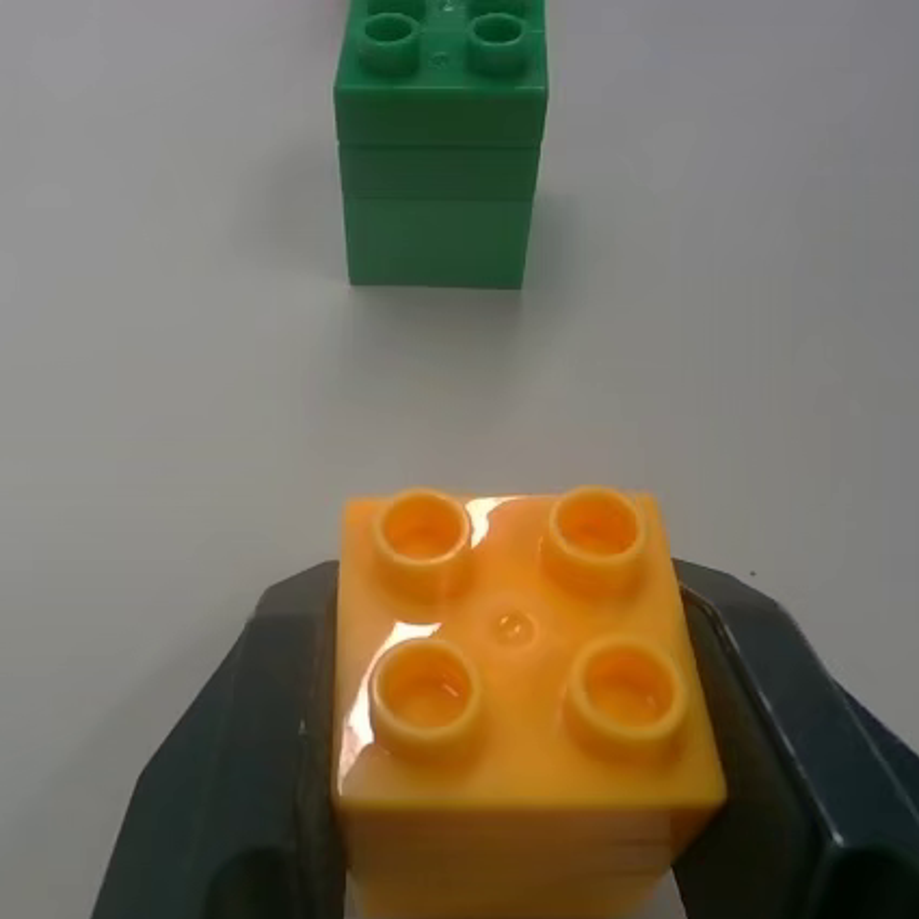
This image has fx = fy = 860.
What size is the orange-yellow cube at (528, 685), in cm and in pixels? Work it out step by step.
Physical size: about 4.0 cm
Endpoints: (528, 496), (528, 917)
Apparent size = 917 - 496 = 421 px
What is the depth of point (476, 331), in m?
0.14
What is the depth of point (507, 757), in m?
0.07
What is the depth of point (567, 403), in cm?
13.2
